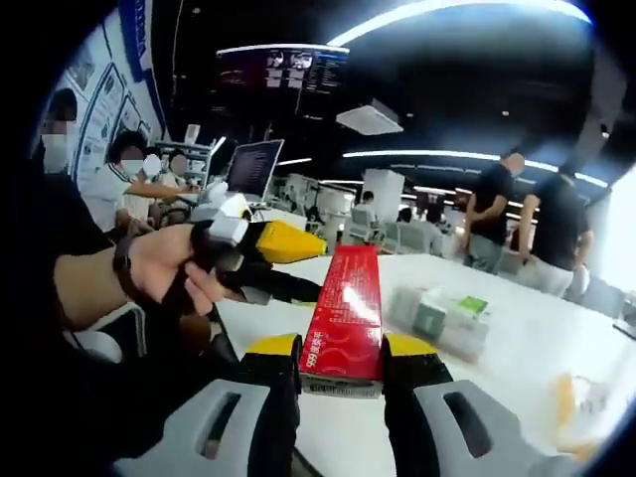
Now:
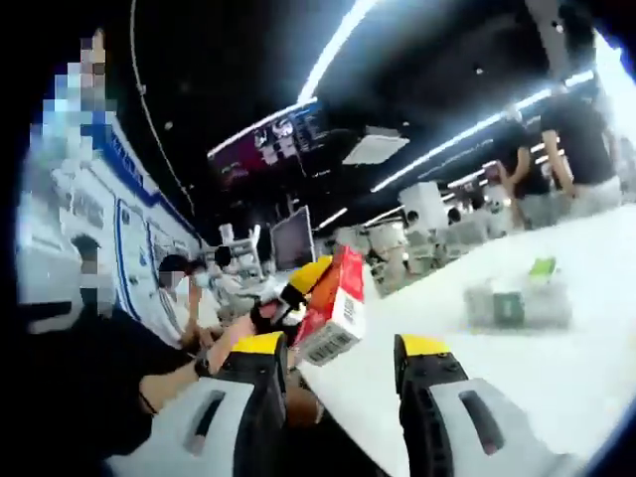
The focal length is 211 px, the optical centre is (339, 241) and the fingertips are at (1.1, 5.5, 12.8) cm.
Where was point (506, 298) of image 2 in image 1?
[430, 313]
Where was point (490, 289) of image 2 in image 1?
[418, 297]
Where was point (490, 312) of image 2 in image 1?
[410, 318]
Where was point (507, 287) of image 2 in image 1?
[434, 304]
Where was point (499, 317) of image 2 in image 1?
[416, 326]
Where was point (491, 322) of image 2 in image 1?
[408, 327]
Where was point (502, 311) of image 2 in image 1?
[421, 322]
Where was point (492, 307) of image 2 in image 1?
[414, 314]
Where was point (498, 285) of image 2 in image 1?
[427, 298]
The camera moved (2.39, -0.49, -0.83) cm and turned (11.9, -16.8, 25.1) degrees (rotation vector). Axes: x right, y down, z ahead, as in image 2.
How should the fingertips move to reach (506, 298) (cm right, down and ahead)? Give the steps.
In image 1: (430, 313)
Lens distortion: too large to triangulate
Estimated depth ≈ 22.1 cm
Right of the camera ≈ 23.5 cm
Down from the camera ≈ 8.1 cm
Offset = (right, down, depth) - fingertips = (23.5, 8.1, 22.1) - (1.1, 5.5, 12.8) = (22.4, 2.6, 9.3) cm
If I closed now, would that point be between the fingertips? no
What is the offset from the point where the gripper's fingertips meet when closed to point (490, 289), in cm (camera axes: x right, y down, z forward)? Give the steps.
In image 1: (418, 297)
Lens distortion: too large to triangulate
Estimated depth ≈ 25.0 cm
Right of the camera ≈ 22.5 cm
Down from the camera ≈ 7.2 cm
Offset = (right, down, depth) - fingertips = (22.5, 7.2, 25.0) - (1.1, 5.5, 12.8) = (21.4, 1.7, 12.2) cm
If I closed now, would that point be between the fingertips? no
